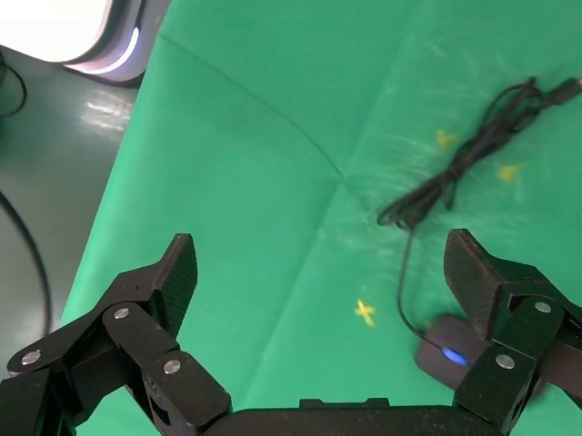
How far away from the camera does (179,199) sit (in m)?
0.295

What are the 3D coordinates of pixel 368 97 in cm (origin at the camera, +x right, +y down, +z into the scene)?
(5.6, -8.6, 28.4)

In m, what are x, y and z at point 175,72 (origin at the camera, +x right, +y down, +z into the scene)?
(-0.081, -0.102, 0.277)

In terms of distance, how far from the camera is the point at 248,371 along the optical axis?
32.5 cm

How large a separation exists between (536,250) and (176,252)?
296mm

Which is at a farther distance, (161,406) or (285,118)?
(285,118)

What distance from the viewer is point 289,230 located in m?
0.302

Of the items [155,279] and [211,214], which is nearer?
[155,279]

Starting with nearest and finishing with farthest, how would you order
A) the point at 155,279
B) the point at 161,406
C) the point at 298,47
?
the point at 161,406 < the point at 155,279 < the point at 298,47

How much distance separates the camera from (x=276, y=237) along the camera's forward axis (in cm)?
30.3

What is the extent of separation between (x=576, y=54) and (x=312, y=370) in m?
0.311

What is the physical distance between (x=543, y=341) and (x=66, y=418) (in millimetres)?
107

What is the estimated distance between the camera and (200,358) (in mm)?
321

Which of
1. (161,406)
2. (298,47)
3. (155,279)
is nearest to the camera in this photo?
(161,406)

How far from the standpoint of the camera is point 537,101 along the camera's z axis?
286 millimetres

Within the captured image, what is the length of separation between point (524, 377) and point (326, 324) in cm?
25.0

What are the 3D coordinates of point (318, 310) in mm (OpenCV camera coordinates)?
(22, 74, 316)

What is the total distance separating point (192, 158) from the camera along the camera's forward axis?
28.9 centimetres

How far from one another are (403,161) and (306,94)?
0.283ft

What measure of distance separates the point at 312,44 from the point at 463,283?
206 millimetres

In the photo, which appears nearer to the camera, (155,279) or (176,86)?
(155,279)

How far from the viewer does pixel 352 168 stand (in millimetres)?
294

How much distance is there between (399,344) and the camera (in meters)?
0.323
